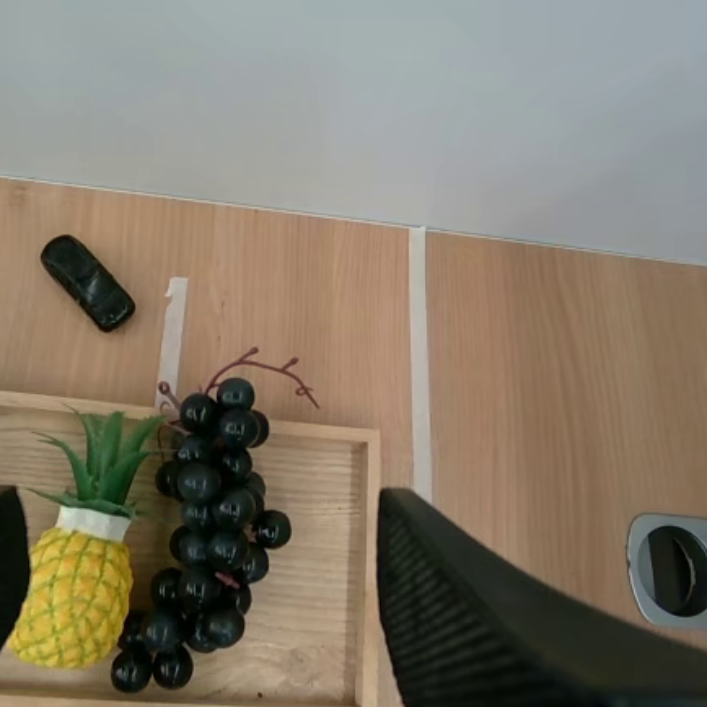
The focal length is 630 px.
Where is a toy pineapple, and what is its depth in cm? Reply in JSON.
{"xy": [75, 608], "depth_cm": 29.1}
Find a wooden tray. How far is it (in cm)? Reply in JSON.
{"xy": [303, 665], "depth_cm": 34.9}
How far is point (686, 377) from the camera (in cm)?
44.8
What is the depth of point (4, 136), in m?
0.384
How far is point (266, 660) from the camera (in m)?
0.347
